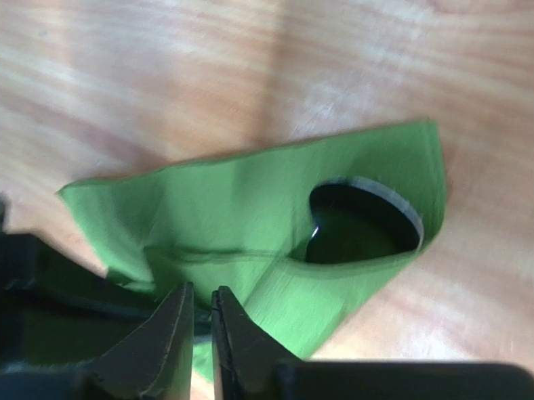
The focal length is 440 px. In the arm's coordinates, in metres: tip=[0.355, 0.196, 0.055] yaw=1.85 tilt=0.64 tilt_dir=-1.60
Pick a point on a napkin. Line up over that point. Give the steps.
Napkin: pixel (222, 218)
Going straight down, the gripper lands at: (266, 225)
Error right in the image ≈ -0.020 m
Error up in the image ≈ -0.006 m
Image right, in the arm's axes = (cos(yaw), sin(yaw)) = (cos(1.85), sin(1.85)) = (-0.276, 0.961)
Image up, in the arm's axes = (-sin(yaw), cos(yaw)) = (-0.961, -0.276)
Move = error right * image right + error up * image up = -0.020 * (-0.276, 0.961) + (-0.006) * (-0.961, -0.276) = (0.011, -0.018) m
New position = tip + move = (0.355, 0.196) + (0.011, -0.018) = (0.366, 0.178) m
Length of the move = sqrt(0.011^2 + (-0.018)^2) = 0.021 m
Lined up already (within 0.02 m)? 0.021 >= 0.02, so no
